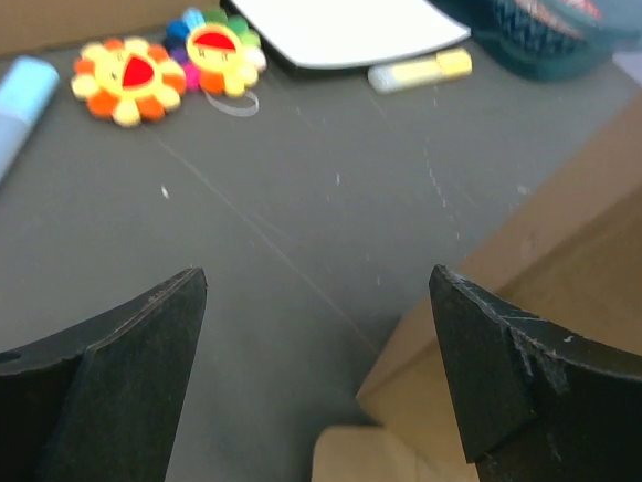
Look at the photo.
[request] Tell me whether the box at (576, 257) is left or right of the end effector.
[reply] Right, no doubt.
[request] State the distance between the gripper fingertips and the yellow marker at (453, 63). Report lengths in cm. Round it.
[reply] Distance is 32 cm.
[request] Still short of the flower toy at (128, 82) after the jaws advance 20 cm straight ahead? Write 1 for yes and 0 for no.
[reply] 0
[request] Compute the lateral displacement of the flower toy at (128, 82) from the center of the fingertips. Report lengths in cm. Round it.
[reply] Maybe 12 cm to the left.
